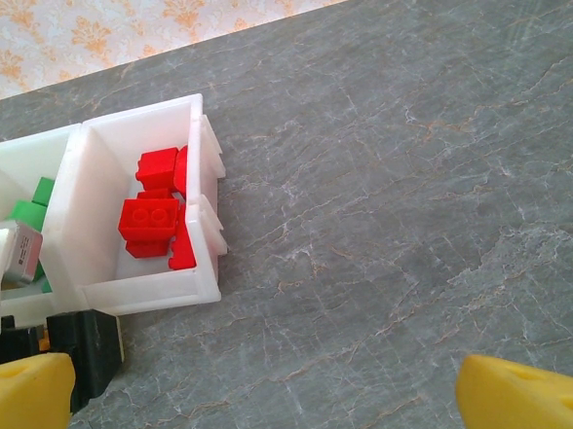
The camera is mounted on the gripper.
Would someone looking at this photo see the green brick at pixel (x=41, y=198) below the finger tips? No
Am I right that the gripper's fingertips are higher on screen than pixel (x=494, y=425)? Yes
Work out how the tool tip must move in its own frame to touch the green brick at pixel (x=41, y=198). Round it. Left 23 centimetres, down 7 centimetres, forward 29 centimetres
